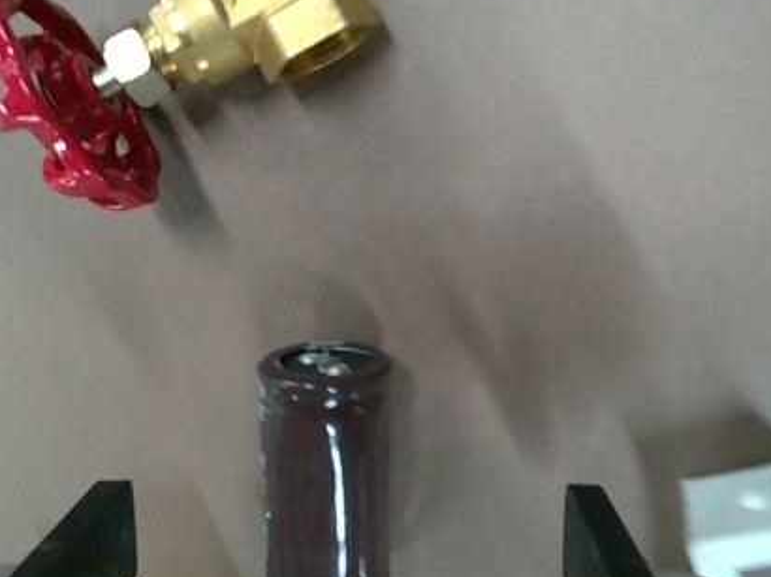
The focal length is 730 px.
Suppose this photo were printed on window glass so it reads correctly from indoors. Seen from outdoors, is the red handwheel to the left or right of the dark brown cylindrical capacitor?
Right.
If the image were flipped so that up becomes down, which side of the brass valve would the red handwheel be on, right or left?
Left.
Using the usual image convention with the origin at the top-left corner, which has a greater row index: the brass valve or the dark brown cylindrical capacitor?
The dark brown cylindrical capacitor.
